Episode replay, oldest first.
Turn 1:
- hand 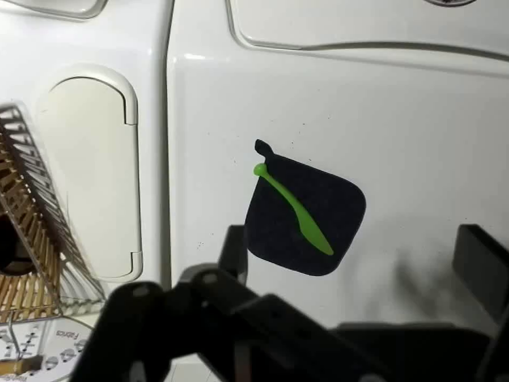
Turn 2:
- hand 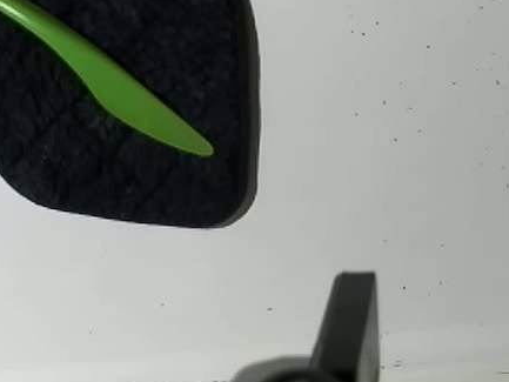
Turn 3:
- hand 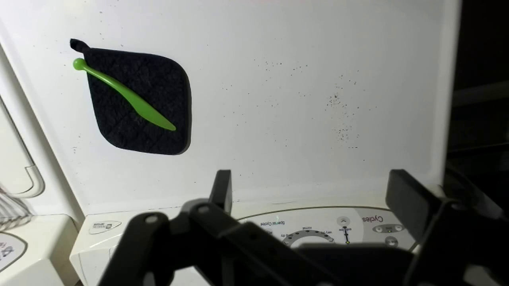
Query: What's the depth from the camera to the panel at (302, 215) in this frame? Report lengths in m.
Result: 0.498
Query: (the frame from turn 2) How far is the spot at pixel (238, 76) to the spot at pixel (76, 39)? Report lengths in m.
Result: 0.088
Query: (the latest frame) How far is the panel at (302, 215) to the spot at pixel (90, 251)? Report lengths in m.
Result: 0.393
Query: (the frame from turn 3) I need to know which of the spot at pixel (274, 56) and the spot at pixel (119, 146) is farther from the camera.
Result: spot at pixel (119, 146)
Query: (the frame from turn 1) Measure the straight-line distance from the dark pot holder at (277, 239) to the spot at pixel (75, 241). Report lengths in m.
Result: 0.320
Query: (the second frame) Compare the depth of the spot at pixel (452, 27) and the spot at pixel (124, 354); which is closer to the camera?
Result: spot at pixel (452, 27)
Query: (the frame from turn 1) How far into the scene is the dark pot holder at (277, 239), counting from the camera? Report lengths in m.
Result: 0.587
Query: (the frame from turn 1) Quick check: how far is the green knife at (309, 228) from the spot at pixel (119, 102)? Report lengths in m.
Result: 0.317
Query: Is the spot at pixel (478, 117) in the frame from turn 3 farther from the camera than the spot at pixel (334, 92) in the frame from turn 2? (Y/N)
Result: Y
